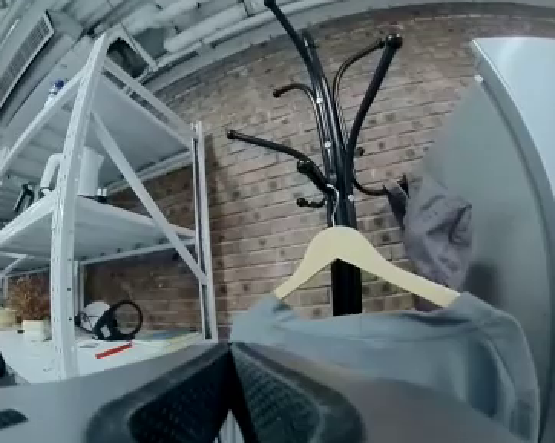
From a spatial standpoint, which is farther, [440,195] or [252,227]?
[252,227]

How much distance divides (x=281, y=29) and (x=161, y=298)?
64.10 inches

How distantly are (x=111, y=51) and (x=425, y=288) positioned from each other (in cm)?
178.1

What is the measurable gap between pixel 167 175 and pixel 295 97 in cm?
76.7

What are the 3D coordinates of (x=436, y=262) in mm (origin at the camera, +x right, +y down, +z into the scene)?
(228, 56, 310)

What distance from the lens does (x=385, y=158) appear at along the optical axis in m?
0.900

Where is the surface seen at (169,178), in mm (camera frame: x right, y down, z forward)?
(-571, -237, 1143)

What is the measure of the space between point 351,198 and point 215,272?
2.457 ft

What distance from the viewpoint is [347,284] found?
387 millimetres

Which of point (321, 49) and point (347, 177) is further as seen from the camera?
point (321, 49)

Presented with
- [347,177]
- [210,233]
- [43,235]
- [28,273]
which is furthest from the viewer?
[28,273]

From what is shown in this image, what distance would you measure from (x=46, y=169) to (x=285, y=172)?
945 mm

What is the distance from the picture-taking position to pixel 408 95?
92.3cm

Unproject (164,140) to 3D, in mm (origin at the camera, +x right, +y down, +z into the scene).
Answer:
(-496, -375, 937)

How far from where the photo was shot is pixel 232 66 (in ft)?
3.969

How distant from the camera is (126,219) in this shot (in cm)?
59.7

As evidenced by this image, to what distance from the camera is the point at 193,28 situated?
3.216ft

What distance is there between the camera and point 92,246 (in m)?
0.870

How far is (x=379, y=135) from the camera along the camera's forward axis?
0.922m

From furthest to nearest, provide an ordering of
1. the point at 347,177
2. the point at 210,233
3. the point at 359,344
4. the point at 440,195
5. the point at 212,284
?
the point at 210,233 → the point at 212,284 → the point at 347,177 → the point at 440,195 → the point at 359,344

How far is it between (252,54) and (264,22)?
0.203 metres

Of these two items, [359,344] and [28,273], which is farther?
[28,273]

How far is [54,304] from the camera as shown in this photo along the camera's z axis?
1.018 feet
